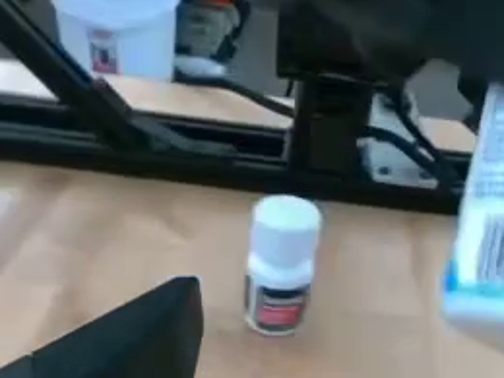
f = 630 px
Measure the width of the smaller bottle at x=287, y=220 from the image. In mm, please. No need to be exact.
=> 32
Find the distance between the smaller bottle at x=287, y=220 and the camera. In mm, please. No need to be exact.
=> 301
Longest visible extent of the smaller bottle at x=287, y=220 in mm? No need to be exact.
=> 72
